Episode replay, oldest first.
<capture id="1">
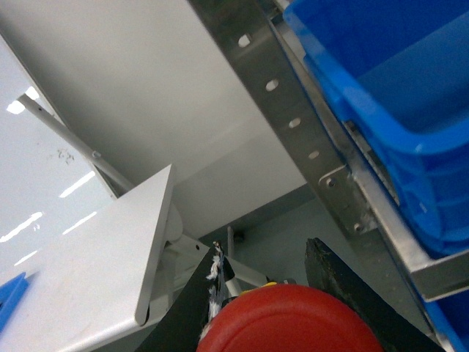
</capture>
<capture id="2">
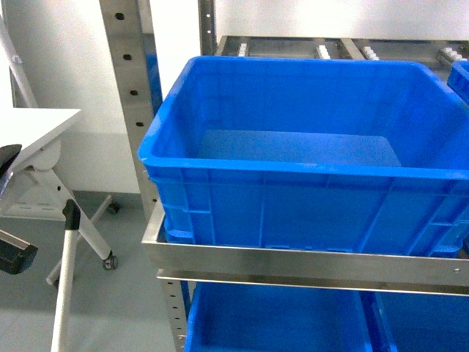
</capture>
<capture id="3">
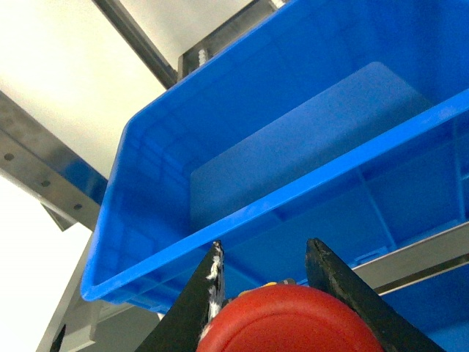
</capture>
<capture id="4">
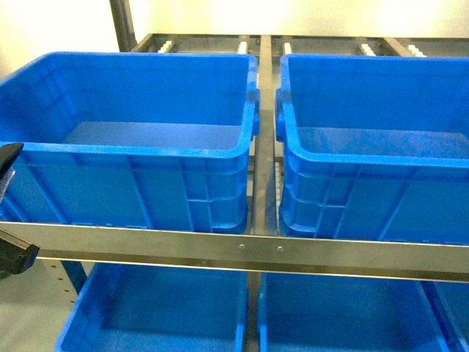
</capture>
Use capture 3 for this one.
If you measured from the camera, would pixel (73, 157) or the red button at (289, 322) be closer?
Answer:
red button at (289, 322)
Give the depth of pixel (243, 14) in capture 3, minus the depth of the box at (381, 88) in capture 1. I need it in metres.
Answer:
0.510
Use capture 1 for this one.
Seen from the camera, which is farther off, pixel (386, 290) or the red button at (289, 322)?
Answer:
pixel (386, 290)
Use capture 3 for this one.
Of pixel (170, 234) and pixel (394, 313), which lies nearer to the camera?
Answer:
pixel (394, 313)
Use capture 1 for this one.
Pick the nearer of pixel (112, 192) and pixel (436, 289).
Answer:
pixel (436, 289)
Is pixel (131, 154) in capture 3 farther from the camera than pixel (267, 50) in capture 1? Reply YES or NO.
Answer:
YES
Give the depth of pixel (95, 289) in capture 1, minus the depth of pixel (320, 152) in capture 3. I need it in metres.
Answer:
0.215
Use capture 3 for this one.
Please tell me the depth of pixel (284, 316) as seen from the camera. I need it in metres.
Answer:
0.061
